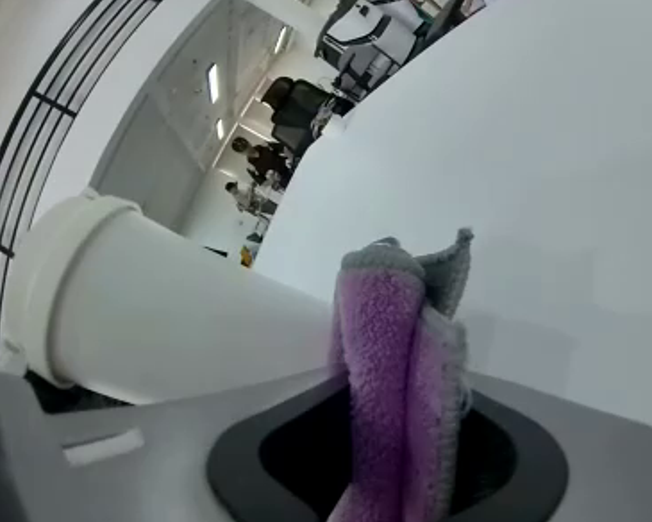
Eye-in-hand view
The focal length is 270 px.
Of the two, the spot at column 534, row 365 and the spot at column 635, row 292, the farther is the spot at column 534, row 365.
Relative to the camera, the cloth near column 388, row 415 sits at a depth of 0.076 m.
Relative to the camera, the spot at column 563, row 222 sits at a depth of 0.095 m.
